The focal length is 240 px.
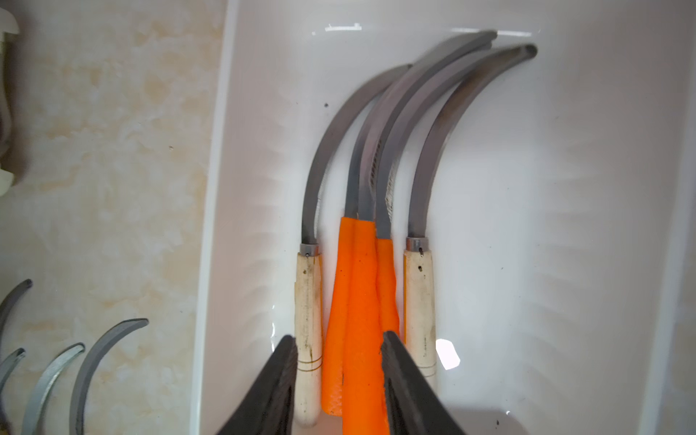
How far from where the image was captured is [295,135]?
214 millimetres

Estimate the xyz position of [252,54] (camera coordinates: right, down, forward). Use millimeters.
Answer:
(-61, -102, 170)

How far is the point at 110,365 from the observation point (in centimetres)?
25.7

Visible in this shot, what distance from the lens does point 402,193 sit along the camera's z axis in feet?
0.658

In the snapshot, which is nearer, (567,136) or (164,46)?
(567,136)

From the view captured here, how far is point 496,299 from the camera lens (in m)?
0.191

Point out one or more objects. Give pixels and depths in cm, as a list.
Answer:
- white storage box (214,189): 15.6 cm

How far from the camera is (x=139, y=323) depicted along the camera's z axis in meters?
0.251

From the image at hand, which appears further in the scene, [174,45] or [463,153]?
[174,45]

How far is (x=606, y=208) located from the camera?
5.63 inches

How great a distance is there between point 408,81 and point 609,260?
169 millimetres

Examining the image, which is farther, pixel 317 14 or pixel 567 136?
pixel 317 14

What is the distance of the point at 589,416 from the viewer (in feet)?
0.473

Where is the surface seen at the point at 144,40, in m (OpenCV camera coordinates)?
(-0.203, -0.165, 0.252)

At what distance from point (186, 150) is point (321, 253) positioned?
6.59 inches

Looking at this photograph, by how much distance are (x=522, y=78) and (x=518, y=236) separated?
112mm

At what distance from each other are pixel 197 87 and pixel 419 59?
0.210m

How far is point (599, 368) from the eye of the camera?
141 mm
